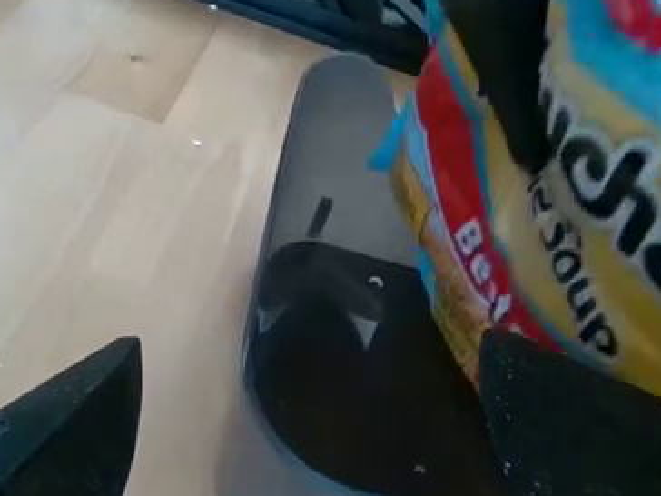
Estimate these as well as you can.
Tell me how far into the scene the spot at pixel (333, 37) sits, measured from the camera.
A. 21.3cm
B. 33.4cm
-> B
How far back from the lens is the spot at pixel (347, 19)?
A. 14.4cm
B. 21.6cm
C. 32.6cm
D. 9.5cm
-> C
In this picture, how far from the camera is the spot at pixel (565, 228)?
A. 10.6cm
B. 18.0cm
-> A
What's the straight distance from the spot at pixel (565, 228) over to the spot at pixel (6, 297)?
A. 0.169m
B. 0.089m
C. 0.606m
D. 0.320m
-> A
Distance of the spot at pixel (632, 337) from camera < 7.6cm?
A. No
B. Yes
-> A
